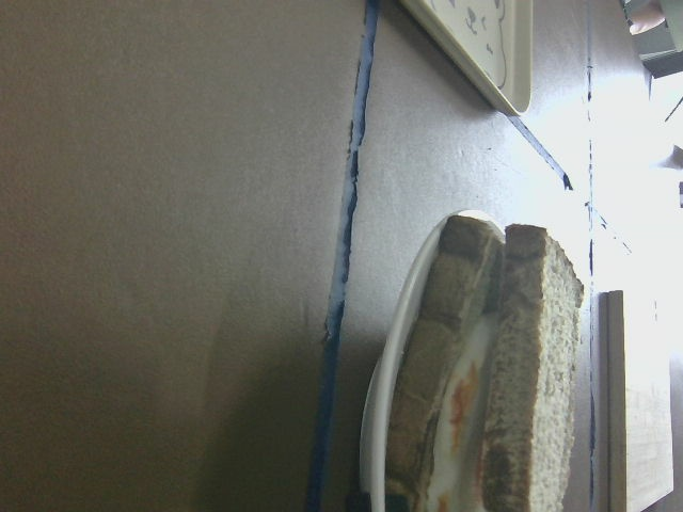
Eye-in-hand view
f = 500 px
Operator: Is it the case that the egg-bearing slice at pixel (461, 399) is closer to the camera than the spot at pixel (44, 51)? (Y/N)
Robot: N.
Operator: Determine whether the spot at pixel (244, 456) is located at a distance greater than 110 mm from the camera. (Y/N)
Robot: Y.
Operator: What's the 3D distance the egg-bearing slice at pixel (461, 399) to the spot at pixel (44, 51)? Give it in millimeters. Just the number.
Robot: 159
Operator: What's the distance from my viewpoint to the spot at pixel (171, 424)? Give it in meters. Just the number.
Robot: 0.144
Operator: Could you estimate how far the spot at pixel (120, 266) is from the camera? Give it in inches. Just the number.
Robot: 5.4
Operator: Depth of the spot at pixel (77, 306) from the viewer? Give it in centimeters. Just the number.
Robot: 12.7
